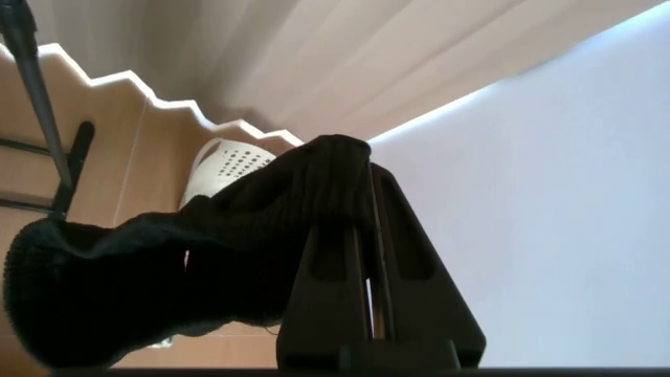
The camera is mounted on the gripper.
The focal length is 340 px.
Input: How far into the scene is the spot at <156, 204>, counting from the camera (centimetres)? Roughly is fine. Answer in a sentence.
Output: The spot at <156, 204> lies at roughly 114 cm from the camera.
